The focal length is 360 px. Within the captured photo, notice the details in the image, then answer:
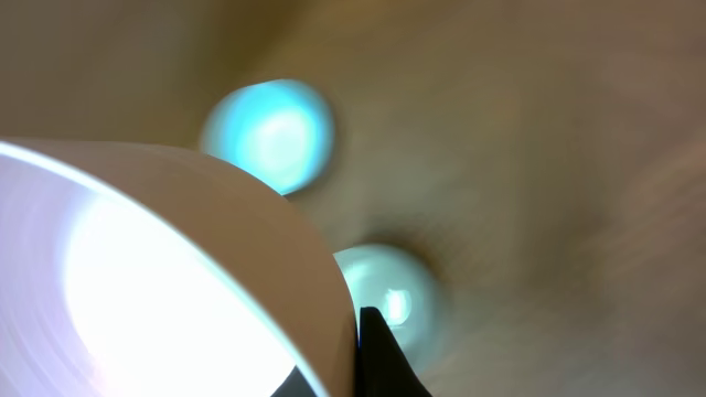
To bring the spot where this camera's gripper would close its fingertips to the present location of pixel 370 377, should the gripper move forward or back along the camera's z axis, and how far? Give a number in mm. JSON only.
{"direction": "back", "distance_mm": 35}

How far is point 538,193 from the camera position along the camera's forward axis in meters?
0.316

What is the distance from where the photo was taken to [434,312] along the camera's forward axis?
33.6 centimetres

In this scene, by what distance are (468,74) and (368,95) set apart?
3.91 inches

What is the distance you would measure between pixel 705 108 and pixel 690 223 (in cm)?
9.3

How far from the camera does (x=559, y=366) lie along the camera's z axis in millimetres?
300

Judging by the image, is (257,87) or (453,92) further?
(257,87)

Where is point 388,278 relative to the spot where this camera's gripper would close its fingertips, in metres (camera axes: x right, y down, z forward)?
(0.038, 0.045, 0.257)

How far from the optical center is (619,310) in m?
0.291

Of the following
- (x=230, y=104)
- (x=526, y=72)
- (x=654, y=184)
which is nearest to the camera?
(x=654, y=184)

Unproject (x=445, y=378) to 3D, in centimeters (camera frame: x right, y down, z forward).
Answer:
(8.8, 16.8, 32.8)

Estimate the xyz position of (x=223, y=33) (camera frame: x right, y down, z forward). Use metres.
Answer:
(-0.130, -0.168, 0.365)

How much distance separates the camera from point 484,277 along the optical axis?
0.325m

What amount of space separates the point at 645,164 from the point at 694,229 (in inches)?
2.38

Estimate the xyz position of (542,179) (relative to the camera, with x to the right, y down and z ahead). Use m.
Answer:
(0.171, -0.016, 0.316)

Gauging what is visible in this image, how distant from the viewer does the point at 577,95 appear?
0.313 metres

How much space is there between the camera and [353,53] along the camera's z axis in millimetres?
382

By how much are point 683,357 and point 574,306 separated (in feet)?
0.261

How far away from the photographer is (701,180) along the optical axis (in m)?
0.281

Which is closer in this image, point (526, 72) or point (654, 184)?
point (654, 184)

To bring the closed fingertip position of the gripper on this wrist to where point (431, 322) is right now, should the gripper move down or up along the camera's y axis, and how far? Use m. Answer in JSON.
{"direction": "down", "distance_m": 0.083}

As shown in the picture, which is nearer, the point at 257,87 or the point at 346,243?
the point at 346,243

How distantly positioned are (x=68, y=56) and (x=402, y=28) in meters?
0.298

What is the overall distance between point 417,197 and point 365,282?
0.099m

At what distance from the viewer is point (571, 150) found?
1.019 ft

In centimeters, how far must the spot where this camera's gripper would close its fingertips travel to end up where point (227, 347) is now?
5.5

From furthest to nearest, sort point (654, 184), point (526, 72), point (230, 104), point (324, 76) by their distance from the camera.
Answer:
point (230, 104), point (324, 76), point (526, 72), point (654, 184)
